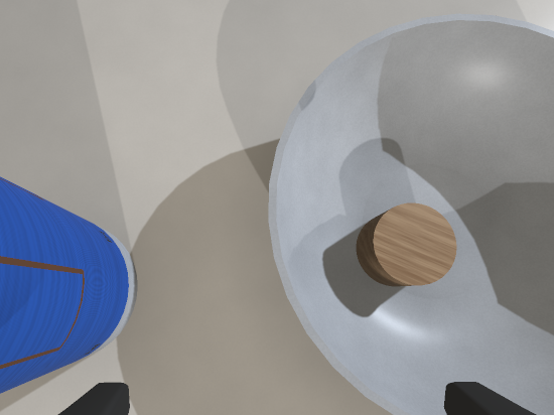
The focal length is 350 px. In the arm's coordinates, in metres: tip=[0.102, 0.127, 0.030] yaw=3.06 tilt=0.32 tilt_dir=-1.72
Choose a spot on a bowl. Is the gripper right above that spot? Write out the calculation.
Bowl: at (502, 190)
Going straight down, the gripper lands at: (259, 343)
Error right in the picture ≈ 0.122 m
Error up in the picture ≈ 0.073 m
Picture right, in the arm's axes = (cos(yaw), sin(yaw)) = (cos(3.06), sin(3.06)) = (-0.997, 0.082)
Picture up, in the arm's axes = (-sin(yaw), cos(yaw)) = (-0.082, -0.997)
Move = error right · picture right + error up · picture up = 0.122 · (-0.997, 0.082) + 0.073 · (-0.082, -0.997) = (-0.128, -0.063) m
Goal = tip + move = (0.102, 0.127) + (-0.128, -0.063) = (-0.026, 0.064) m
Distance to move = √((-0.128)² + (-0.063)²) = 0.143 m
Lined up (within 0.02 m)? 0.143 ≥ 0.02, so no
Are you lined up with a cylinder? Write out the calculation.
Cylinder: at (407, 246)
Going straight down, the gripper lands at: (259, 343)
Error right in the picture ≈ 0.062 m
Error up in the picture ≈ 0.043 m
Picture right, in the arm's axes = (cos(yaw), sin(yaw)) = (cos(3.06), sin(3.06)) = (-0.997, 0.082)
Picture up, in the arm's axes = (-sin(yaw), cos(yaw)) = (-0.082, -0.997)
Move = error right · picture right + error up · picture up = 0.062 · (-0.997, 0.082) + 0.043 · (-0.082, -0.997) = (-0.065, -0.038) m
Goal = tip + move = (0.102, 0.127) + (-0.065, -0.038) = (0.037, 0.089) m
Distance to move = √((-0.065)² + (-0.038)²) = 0.075 m
Lined up (within 0.02 m)? 0.075 ≥ 0.02, so no
